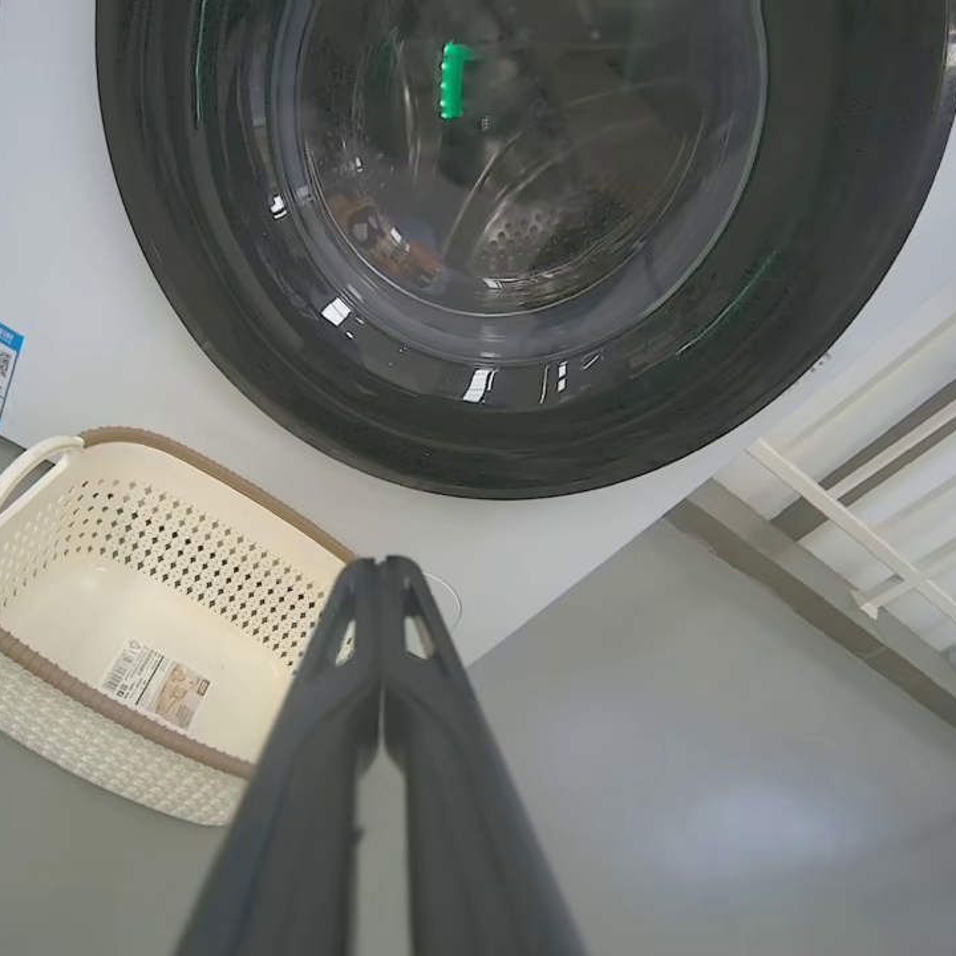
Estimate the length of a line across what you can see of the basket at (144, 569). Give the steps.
Real size ≈ 22.7 cm
Edge pixels: (55, 762), (198, 455)
Size in the image = √((198 - 55)² + (762 - 455)²) = 339 px
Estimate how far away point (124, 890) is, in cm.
39.7
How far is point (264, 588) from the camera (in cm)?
54.1
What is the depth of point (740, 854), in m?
0.77
